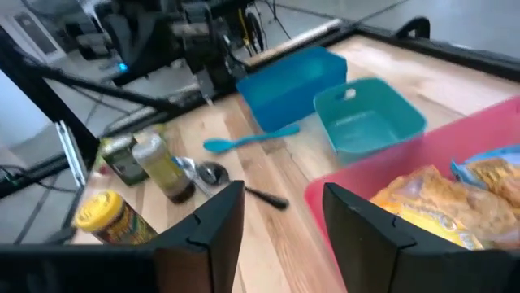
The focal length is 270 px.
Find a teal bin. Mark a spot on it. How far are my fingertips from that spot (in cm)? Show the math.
Where the fingertips would meet: pixel (285, 194), depth: about 10.9 cm
Teal bin: pixel (370, 119), depth: about 40.8 cm
Ahead = object depth - fingertip depth = 40.8 - 10.9 = 29.9 cm
Right of the fingertips: about 16.1 cm
Down from the fingertips: about -6.4 cm
Distance = sqrt(ahead^2 + right^2 + down^2) = sqrt(29.9^2 + 16.1^2 + (-6.4)^2) = 34.6 cm
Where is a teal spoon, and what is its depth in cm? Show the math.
Location: (217, 146)
Edge pixels: (203, 147), (298, 131)
Size in pixels = sqrt((298 - 203)^2 + (147 - 131)^2) = 96 px
True size: about 17.3 cm
Distance = focal length * true size / size in pixels = 270 * 17.3 / 96 = 48.7 cm
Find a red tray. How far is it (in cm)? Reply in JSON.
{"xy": [484, 131], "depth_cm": 27.6}
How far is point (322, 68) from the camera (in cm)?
53.9
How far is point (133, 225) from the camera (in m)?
0.305
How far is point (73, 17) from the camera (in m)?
0.325
